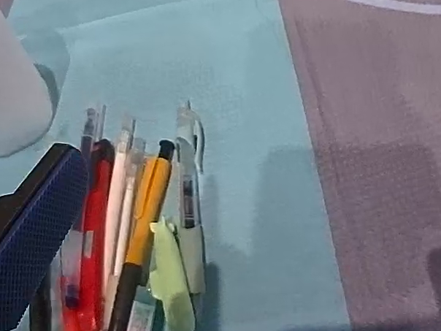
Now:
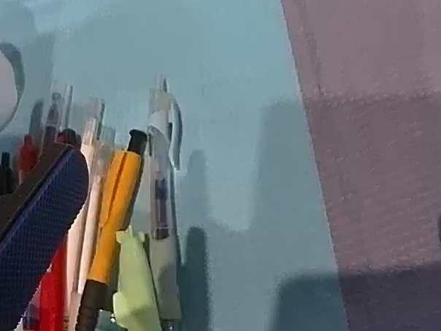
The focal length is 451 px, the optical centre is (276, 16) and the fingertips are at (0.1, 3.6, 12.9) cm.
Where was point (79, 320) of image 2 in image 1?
[117, 297]
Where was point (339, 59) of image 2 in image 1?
[338, 89]
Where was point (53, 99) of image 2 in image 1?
[88, 114]
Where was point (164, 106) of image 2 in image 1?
[189, 122]
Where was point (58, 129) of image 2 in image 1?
[94, 139]
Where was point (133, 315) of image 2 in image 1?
[167, 288]
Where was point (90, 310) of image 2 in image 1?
[127, 289]
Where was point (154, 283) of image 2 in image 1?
[184, 264]
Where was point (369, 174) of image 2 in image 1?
[363, 183]
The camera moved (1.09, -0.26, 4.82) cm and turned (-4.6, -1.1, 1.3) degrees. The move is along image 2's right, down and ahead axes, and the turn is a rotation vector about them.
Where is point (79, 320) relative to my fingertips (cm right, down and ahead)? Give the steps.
Same point in image 1: (117, 297)
Lens distortion: too large to triangulate
Estimated depth ≈ 14.5 cm
Right of the camera ≈ -8.4 cm
Down from the camera ≈ 12.8 cm
From the fingertips = (right, down, depth) - fingertips = (-8.4, 12.8, 14.5) - (0.1, 3.6, 12.9) = (-8.5, 9.2, 1.6) cm
Between the fingers? no
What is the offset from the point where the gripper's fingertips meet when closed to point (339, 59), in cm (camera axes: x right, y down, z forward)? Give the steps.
Same point in image 1: (338, 89)
Lens distortion: small
With the camera's turn undone = (338, 89) rotated by (4.6, 1.1, -1.3) degrees = (347, 51)
Shift in x = 347 - 339 = 8 px, too small to triangulate
Estimated depth ≈ 23.4 cm
Right of the camera = (x - centre x) · depth / focal length = (339 - 276) · 23.4 / 451 = 3.3 cm
Down from the camera = (y - centre y) · depth / focal length = (59 - 16) · 23.4 / 451 = 2.2 cm
From the fingertips = (right, down, depth) - fingertips = (3.3, 2.2, 23.4) - (0.1, 3.6, 12.9) = (3.2, -1.4, 10.5) cm
Between the fingers? no
